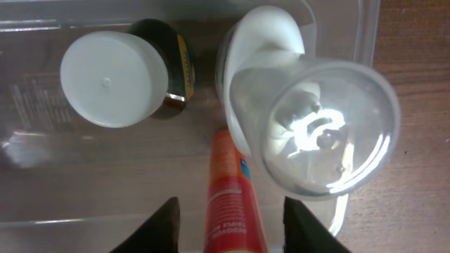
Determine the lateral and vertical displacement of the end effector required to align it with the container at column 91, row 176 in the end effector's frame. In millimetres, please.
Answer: 121 mm to the left, 57 mm down
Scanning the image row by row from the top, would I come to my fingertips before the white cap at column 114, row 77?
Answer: no
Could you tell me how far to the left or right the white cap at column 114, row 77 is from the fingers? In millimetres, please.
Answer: 33 mm to the left
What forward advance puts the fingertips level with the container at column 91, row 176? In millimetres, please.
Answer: 97 mm
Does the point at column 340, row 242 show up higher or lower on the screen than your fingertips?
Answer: lower
